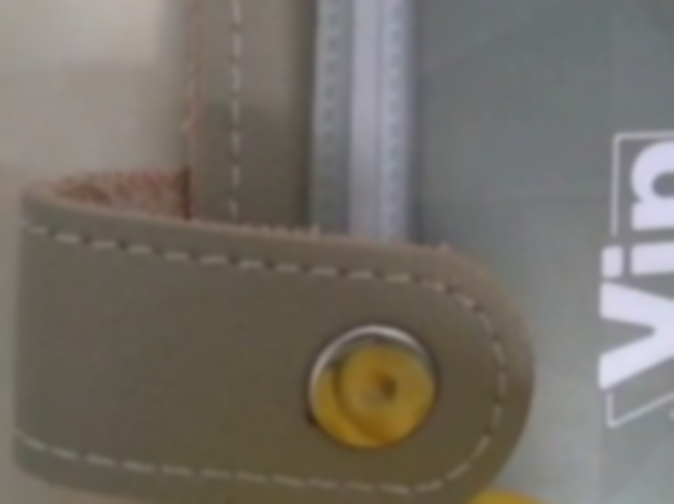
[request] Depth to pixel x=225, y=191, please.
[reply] 9.1 centimeters
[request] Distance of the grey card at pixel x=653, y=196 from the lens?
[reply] 9.4 centimeters
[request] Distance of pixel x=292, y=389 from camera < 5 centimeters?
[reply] Nope
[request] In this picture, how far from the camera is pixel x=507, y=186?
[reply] 9.1 centimeters
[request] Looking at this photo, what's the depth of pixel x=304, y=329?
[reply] 7.4 centimeters
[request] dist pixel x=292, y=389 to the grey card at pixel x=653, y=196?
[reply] 4.3 centimeters
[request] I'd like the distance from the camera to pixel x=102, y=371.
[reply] 7.5 centimeters
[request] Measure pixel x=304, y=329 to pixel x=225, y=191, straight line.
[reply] 2.2 centimeters
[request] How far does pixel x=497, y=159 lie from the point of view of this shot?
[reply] 9.0 centimeters
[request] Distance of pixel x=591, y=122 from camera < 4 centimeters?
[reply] Nope
